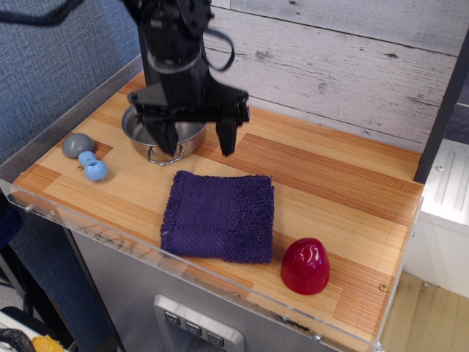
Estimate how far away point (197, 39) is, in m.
0.316
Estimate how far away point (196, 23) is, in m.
0.307
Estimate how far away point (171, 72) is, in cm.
32.2
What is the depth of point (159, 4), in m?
0.311
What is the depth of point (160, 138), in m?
0.396
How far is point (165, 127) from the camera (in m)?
0.398
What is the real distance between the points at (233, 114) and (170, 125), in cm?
7.1
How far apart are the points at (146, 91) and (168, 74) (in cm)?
5.9
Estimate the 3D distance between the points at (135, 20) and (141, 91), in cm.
7.8
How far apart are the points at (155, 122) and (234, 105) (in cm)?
6.9
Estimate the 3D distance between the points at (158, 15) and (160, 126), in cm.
10.5
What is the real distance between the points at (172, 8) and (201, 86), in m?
0.069
